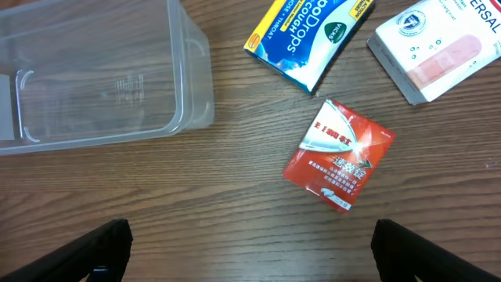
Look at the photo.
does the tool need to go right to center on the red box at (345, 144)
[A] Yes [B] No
A
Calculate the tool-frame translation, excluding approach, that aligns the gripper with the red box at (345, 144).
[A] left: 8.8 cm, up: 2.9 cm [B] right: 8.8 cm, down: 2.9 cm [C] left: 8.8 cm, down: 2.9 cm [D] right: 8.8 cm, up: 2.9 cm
B
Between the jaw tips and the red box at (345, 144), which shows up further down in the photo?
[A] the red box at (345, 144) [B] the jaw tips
B
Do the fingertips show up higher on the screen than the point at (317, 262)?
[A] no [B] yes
B
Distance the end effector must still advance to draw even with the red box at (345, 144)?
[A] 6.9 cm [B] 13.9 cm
B
